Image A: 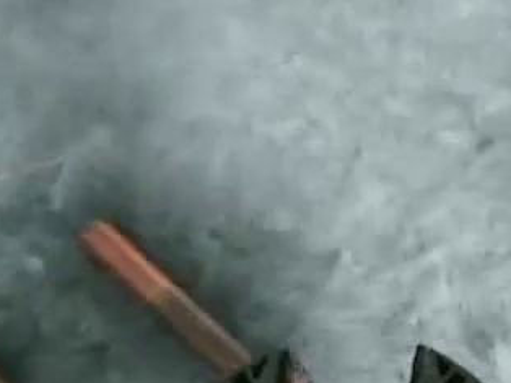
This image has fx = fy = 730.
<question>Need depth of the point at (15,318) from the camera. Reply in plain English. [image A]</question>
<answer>Depth: 19.1 centimeters.</answer>
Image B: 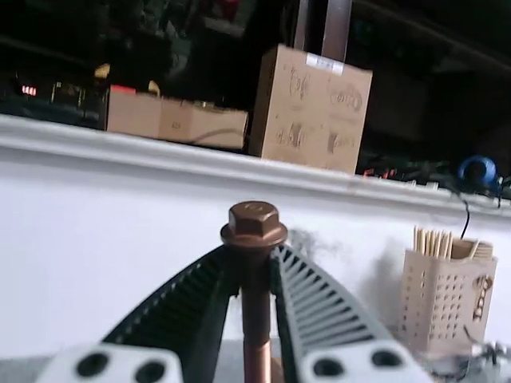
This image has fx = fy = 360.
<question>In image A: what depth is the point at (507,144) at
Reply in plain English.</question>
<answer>Somewhere near 19.6 centimeters.</answer>
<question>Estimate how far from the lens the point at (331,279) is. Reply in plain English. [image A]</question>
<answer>The depth is 18.7 centimeters.</answer>
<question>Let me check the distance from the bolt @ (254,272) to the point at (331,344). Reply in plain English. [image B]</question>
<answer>About 4.7 centimeters apart.</answer>
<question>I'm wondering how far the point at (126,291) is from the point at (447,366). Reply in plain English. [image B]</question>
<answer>46.9 centimeters or so.</answer>
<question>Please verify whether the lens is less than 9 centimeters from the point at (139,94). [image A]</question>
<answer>No.</answer>
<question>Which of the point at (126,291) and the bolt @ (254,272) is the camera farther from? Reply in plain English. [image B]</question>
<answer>The point at (126,291) is deeper.</answer>
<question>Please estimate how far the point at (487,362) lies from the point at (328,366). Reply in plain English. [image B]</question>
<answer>57.9 centimeters or so.</answer>
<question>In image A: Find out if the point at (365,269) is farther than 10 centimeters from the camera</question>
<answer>Yes.</answer>
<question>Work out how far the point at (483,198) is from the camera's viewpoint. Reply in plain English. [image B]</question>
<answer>About 79.4 centimeters from the camera.</answer>
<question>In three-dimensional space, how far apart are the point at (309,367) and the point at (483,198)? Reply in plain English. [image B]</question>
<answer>It comes to 87.5 centimeters.</answer>
